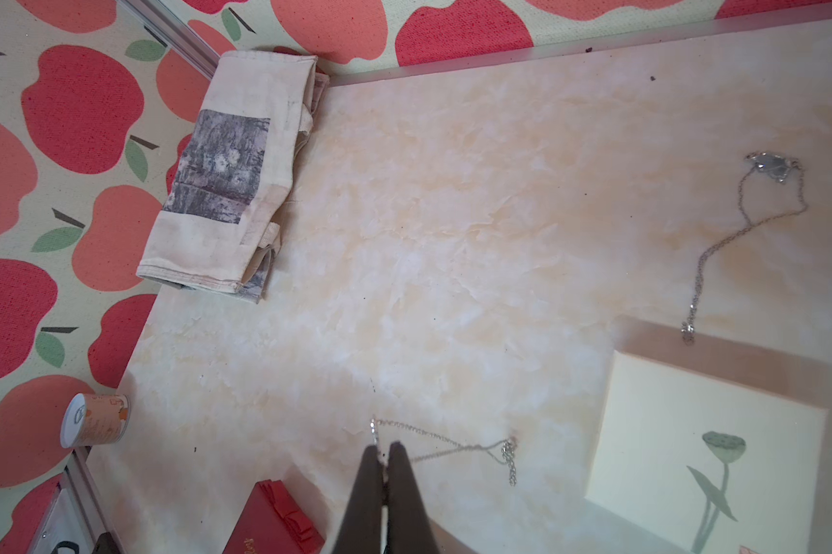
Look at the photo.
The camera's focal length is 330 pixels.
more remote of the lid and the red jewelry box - The lid
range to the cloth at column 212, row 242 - 44.9 centimetres
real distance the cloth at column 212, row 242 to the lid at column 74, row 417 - 36.2 centimetres
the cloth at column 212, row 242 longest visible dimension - 34.3 centimetres
